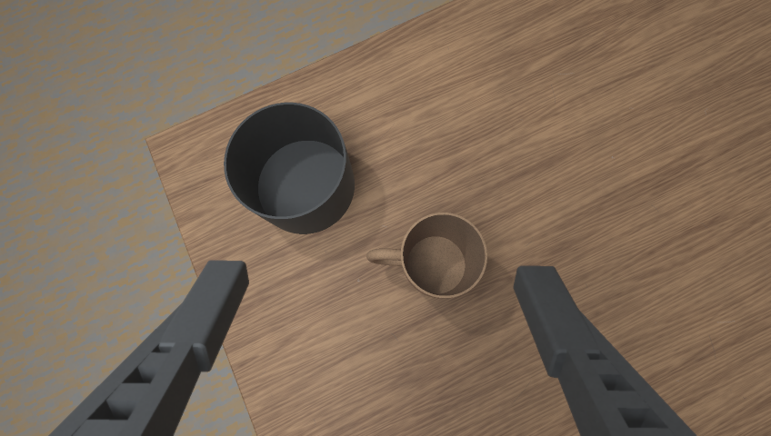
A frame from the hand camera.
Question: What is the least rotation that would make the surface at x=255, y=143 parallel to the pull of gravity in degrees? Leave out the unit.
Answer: 1

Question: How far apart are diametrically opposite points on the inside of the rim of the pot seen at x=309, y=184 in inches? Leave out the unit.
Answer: 4.3

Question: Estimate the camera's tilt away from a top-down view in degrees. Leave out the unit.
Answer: 12

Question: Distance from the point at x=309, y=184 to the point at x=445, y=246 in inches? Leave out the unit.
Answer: 6.4

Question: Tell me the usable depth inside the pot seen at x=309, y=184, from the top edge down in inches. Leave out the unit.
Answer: 3.3

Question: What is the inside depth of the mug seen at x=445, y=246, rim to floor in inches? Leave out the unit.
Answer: 3.4

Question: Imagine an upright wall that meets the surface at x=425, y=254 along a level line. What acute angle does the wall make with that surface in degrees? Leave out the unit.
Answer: 90

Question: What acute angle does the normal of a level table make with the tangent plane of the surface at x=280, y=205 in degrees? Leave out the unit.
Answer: 90

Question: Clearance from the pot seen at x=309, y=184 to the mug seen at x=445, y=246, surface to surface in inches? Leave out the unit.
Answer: 2.1

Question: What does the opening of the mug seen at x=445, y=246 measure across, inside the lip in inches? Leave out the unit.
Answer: 2.7

